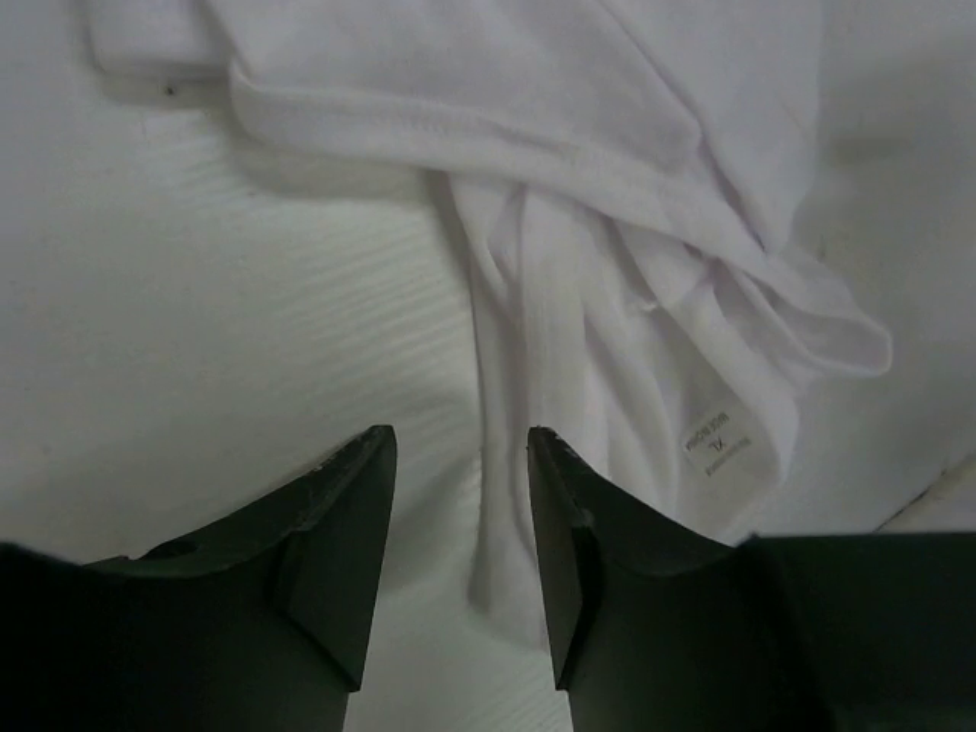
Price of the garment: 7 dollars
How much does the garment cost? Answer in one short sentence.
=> The garment costs 7 dollars.
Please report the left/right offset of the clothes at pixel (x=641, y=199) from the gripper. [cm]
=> Right: 5.0 cm.
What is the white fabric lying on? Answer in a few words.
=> A pale, whitish surface
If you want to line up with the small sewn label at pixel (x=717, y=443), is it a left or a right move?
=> Right.
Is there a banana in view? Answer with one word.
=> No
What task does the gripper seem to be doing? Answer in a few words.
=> Handling a piece of clothing
